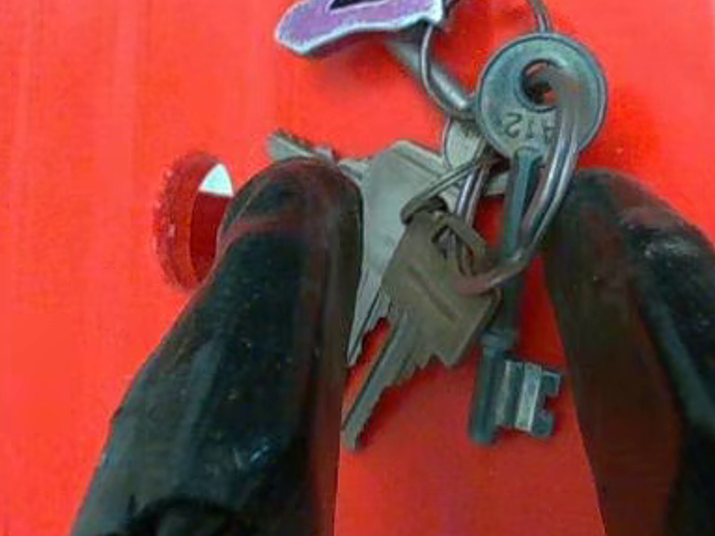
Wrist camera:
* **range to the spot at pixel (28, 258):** 22.1 cm
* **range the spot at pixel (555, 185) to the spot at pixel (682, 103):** 2.2 cm
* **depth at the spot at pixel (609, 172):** 9.7 cm
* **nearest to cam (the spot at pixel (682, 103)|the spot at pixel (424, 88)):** The spot at pixel (682, 103)
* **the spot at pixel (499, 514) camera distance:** 11.5 cm
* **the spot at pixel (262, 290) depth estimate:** 6.7 cm
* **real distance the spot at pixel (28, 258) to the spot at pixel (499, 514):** 16.2 cm
